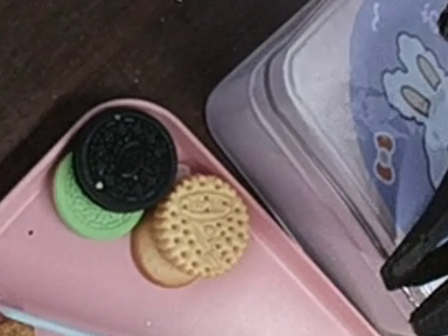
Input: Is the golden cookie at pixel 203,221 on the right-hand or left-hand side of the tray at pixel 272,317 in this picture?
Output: left
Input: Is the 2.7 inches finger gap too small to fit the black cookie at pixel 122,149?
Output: no
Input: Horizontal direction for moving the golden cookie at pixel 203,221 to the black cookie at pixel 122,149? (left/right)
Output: left
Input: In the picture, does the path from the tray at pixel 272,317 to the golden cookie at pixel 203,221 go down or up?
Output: up
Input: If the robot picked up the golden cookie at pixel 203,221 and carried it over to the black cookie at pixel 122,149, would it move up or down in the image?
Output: up
